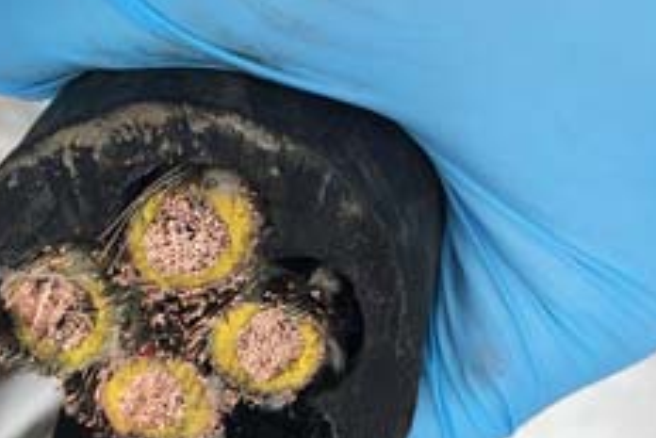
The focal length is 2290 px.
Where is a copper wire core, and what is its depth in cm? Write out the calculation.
Location: (49, 306)
Opposite edges: (1, 283), (91, 332)
Apparent size = √((91 − 1)² + (332 − 283)²) = 102 px
True size ≈ 1.3 cm
Depth = focal length × true size ÷ apparent size = 2290 × 1.3 ÷ 102 = 29.2 cm
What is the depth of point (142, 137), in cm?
29.1
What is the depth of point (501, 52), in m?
0.328
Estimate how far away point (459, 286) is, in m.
0.352
